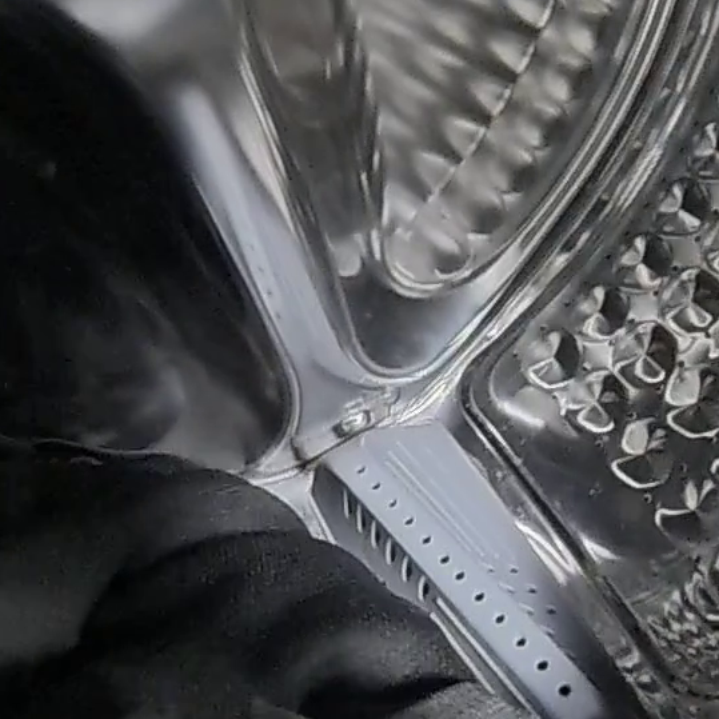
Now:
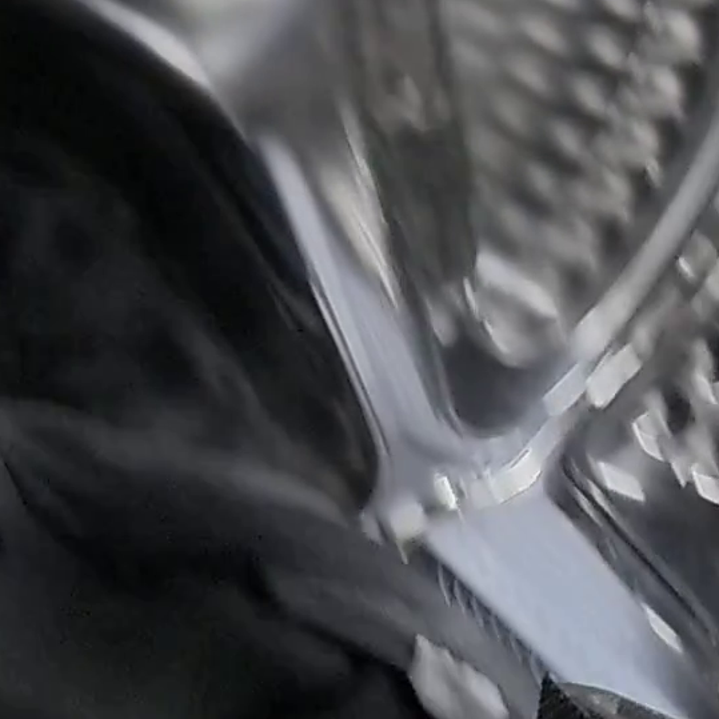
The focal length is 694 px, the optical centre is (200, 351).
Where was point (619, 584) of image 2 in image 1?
[505, 510]
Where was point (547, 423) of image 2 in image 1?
[447, 355]
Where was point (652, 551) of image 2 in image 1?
[537, 480]
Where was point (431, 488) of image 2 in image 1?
[339, 413]
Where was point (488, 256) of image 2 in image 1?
[400, 198]
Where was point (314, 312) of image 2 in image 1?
[224, 255]
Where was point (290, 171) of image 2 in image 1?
[205, 121]
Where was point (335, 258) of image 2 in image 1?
[249, 202]
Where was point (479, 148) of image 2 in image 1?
[395, 95]
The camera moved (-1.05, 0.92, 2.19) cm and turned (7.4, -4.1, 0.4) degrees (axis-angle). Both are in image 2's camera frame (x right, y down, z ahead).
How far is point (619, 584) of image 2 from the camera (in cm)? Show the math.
Match in image 1: (505, 510)
Lens distortion: too large to triangulate
Estimated depth: about 22.2 cm
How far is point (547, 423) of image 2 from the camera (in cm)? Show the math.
Match in image 1: (447, 355)
Lens distortion: too large to triangulate
Estimated depth: about 27.3 cm
